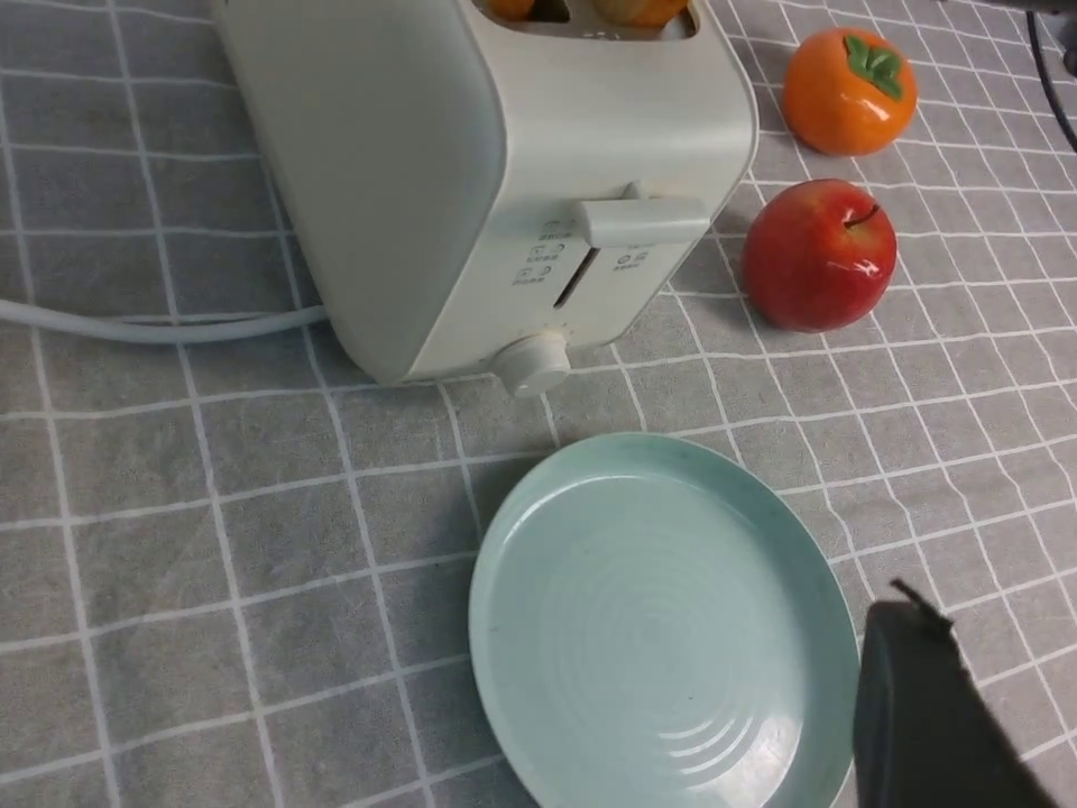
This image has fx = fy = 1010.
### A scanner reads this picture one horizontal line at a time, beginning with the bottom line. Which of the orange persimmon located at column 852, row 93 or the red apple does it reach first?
the red apple

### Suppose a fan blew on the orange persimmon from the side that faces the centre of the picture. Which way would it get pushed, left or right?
right

